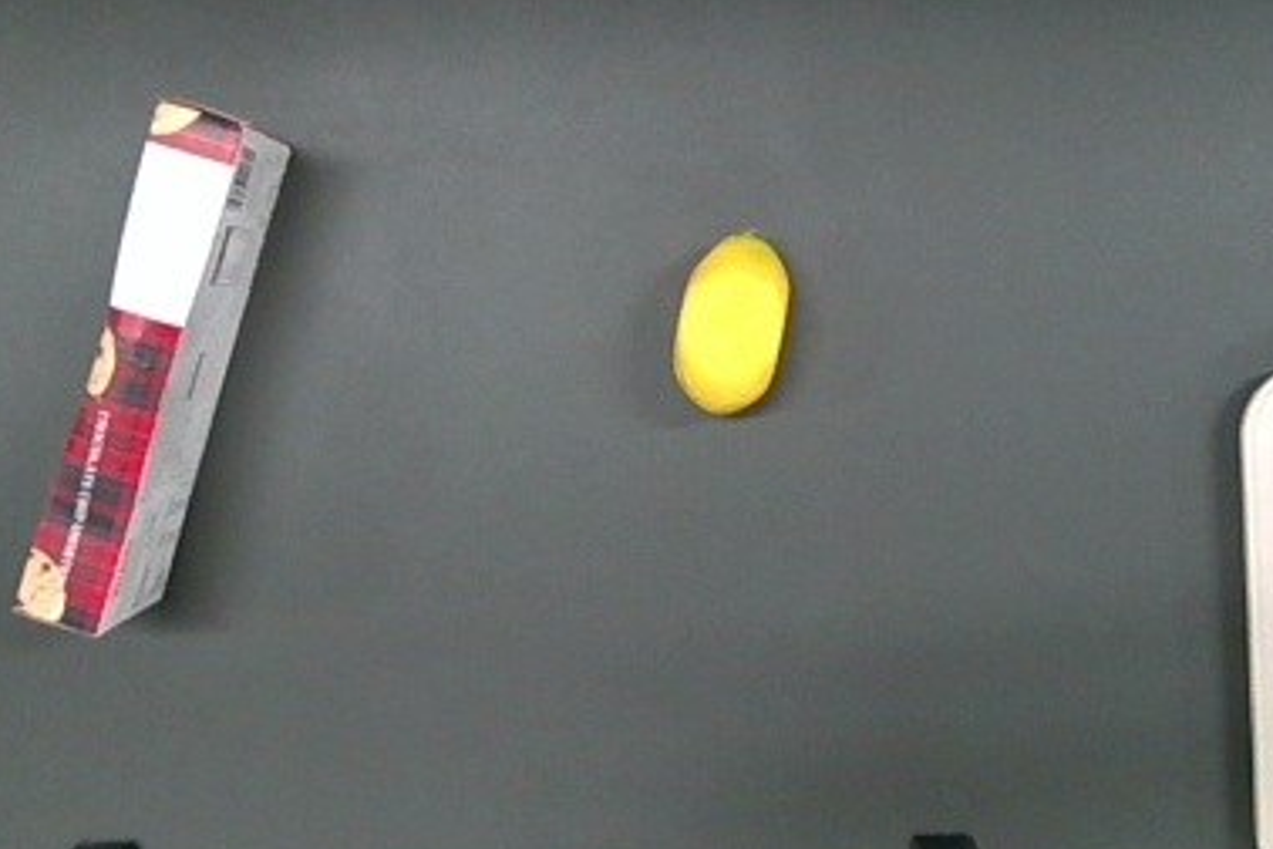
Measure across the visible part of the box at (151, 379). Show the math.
Physical size ≈ 23.5 cm
Edge pixels: (79, 633), (227, 114)
Size in pixels = √((227 - 79)² + (633 - 114)²) = 540 px
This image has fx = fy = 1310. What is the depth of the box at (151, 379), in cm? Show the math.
Distance = focal length × physical size / size in pixels = 1310 × 23.5 / 540 = 57.0 cm
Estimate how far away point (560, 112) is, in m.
0.633
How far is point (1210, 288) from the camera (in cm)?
62.6
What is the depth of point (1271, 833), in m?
0.640
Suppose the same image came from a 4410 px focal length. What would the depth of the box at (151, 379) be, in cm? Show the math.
Distance = focal length × physical size / size in pixels = 4410 × 23.5 / 540 = 191.9 cm
